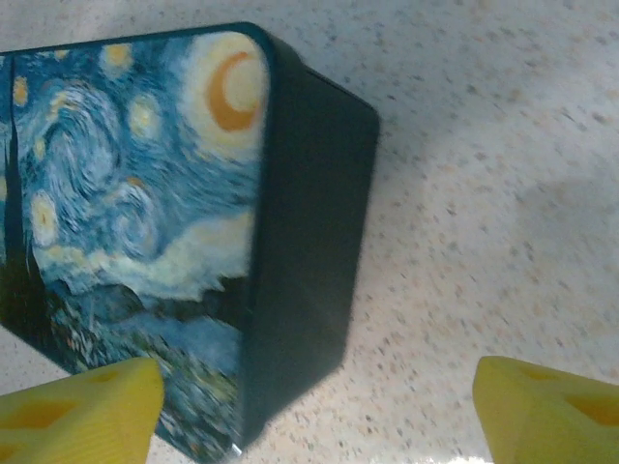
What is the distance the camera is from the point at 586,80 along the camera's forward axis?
11.9cm

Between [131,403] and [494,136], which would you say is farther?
[494,136]

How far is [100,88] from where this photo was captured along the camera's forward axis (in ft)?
0.42

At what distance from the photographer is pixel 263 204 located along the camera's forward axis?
0.321ft

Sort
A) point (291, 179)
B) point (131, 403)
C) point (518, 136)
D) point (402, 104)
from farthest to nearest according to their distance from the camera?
1. point (402, 104)
2. point (518, 136)
3. point (291, 179)
4. point (131, 403)

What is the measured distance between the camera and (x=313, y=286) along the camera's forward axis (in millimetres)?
129

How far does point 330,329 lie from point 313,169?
0.07m

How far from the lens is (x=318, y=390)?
179 millimetres

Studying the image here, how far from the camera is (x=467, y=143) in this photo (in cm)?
13.9

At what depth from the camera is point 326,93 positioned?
114 mm

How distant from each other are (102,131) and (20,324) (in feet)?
0.36

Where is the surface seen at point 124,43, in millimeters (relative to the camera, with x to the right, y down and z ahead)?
(-60, -62, 120)

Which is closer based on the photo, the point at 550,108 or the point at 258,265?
the point at 258,265

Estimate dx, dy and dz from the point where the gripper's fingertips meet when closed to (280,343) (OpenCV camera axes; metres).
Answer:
(-0.011, -0.001, 0.024)

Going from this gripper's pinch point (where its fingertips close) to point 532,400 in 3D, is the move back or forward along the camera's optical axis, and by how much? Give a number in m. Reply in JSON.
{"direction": "back", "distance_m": 0.023}

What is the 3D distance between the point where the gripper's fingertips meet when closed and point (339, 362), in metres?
0.08

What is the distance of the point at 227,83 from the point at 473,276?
107 millimetres

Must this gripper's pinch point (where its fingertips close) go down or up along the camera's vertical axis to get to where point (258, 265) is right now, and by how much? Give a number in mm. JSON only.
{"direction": "up", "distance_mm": 27}

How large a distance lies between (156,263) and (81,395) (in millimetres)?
53

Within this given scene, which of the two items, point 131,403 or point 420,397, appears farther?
point 420,397

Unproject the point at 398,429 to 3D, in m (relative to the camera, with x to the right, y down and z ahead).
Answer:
(0.037, 0.082, 0.159)

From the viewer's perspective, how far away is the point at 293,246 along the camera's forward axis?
0.370 ft

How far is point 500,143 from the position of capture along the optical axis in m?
0.13

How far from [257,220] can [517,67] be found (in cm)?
10.5

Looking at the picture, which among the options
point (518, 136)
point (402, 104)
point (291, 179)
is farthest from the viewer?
point (402, 104)

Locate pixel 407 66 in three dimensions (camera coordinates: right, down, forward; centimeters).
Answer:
(3.8, -6.7, 14.8)

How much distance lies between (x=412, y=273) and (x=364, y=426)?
0.243 feet
